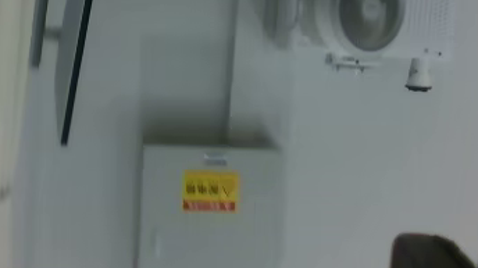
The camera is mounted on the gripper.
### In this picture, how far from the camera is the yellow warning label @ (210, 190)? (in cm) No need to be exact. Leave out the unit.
215

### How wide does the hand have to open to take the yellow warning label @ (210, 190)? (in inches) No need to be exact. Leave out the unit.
4

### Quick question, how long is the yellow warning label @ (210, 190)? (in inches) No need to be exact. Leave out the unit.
5

